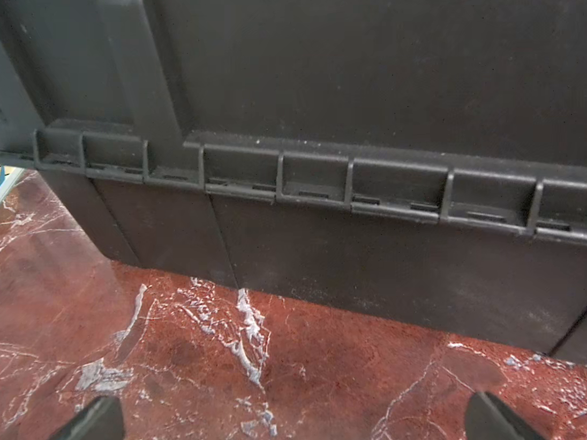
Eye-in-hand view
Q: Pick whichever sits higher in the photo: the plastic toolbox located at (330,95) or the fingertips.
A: the plastic toolbox located at (330,95)
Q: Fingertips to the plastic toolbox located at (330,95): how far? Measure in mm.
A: ~88mm
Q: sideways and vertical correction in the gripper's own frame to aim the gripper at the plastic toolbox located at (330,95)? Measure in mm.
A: right: 12mm; up: 65mm
